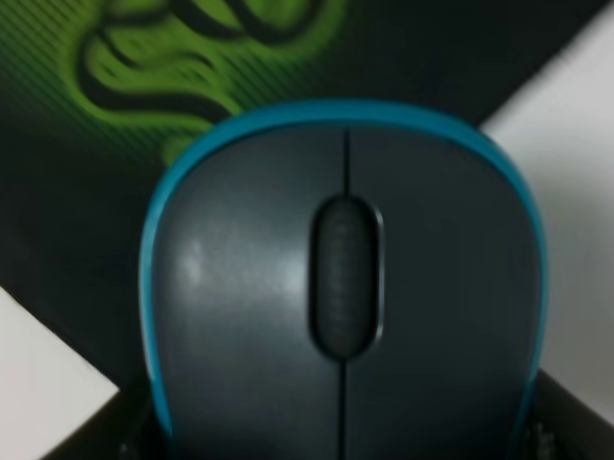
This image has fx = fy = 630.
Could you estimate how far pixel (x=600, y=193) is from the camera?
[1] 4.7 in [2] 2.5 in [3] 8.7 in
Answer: 3
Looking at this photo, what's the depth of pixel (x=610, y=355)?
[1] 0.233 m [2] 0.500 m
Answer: 1
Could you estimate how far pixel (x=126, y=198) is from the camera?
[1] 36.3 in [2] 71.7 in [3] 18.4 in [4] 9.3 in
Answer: 4
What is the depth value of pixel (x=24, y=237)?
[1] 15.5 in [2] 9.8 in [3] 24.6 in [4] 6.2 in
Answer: 2
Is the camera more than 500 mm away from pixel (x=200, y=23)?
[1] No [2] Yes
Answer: 1
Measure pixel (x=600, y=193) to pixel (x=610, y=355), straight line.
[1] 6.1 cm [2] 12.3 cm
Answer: 1
